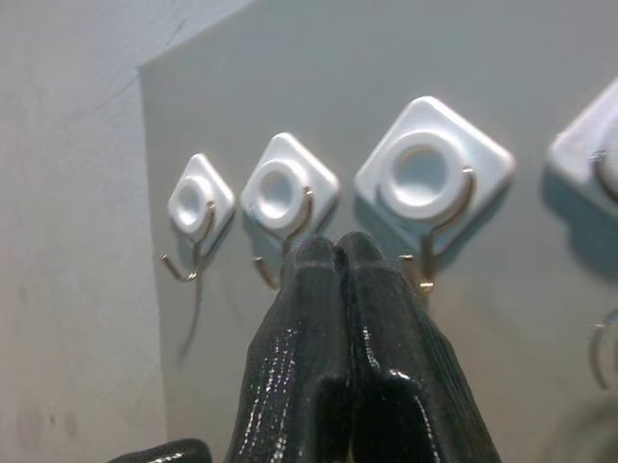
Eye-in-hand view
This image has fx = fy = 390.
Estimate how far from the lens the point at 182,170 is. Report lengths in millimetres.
205 mm
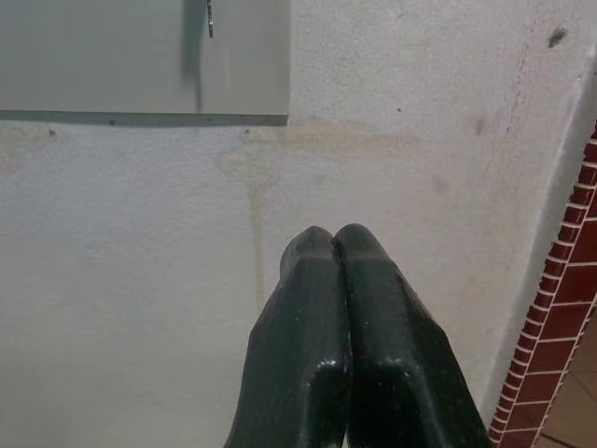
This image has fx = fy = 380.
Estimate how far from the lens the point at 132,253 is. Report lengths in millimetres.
364 mm
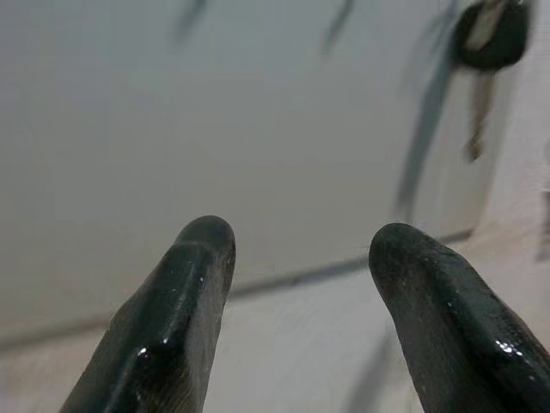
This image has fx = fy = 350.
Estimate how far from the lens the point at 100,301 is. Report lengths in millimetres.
136 mm
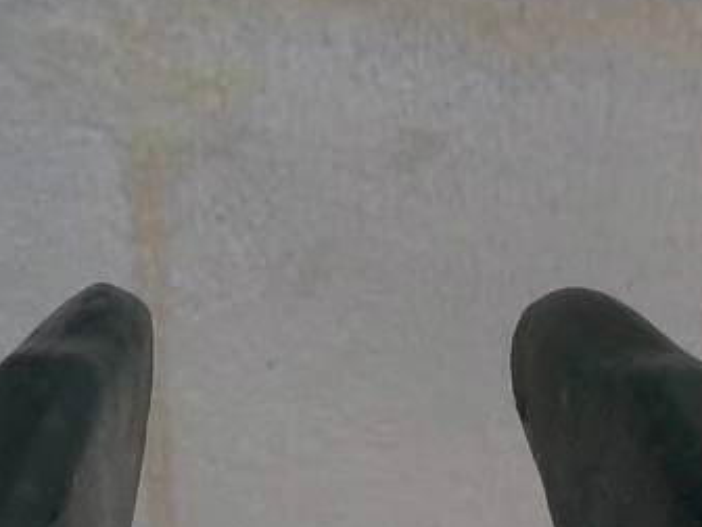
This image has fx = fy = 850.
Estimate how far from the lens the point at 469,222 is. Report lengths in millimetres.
192 mm
